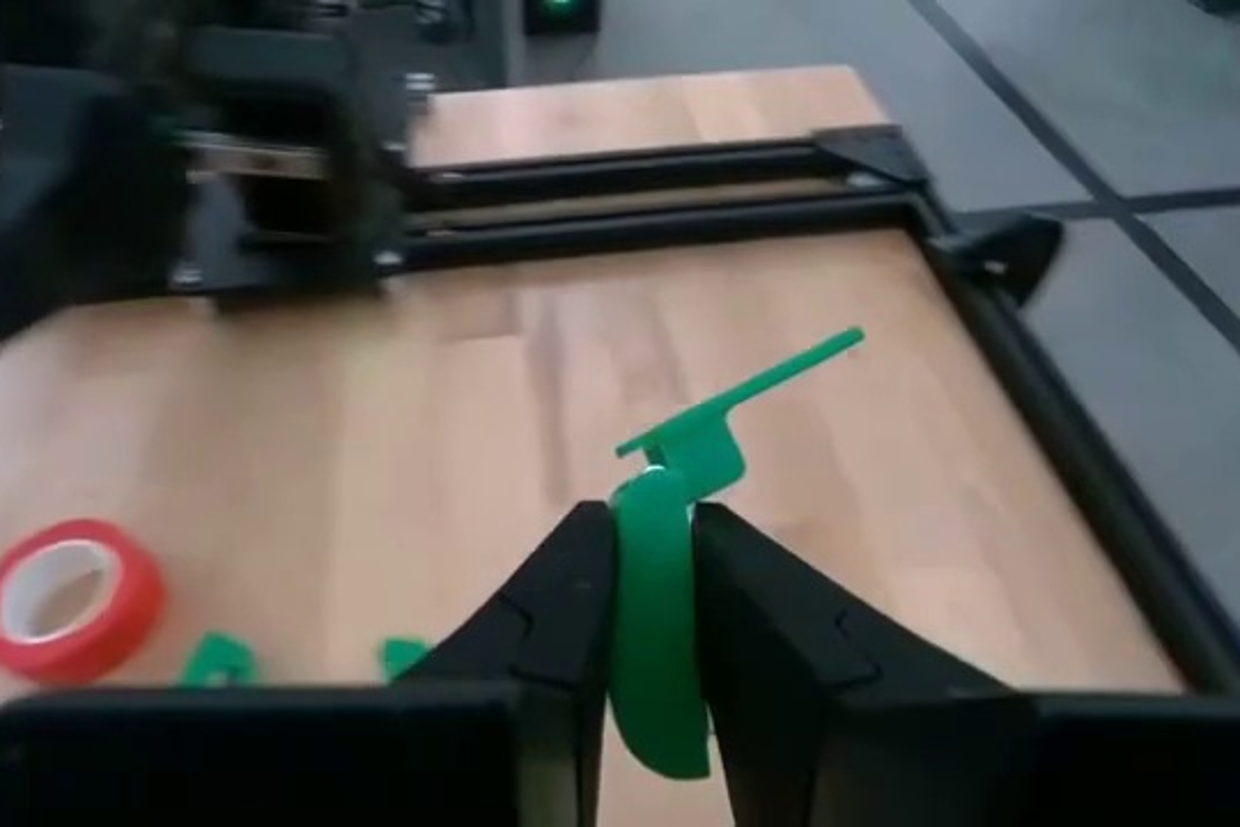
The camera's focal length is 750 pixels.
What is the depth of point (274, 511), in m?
0.337
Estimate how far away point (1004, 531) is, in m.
0.330
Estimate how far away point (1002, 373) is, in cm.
38.0
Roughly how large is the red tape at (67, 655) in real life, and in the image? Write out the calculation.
True size ≈ 6.6 cm
Edge pixels: (7, 552), (127, 658)
Apparent size = √((127 − 7)² + (658 − 552)²) = 160 px
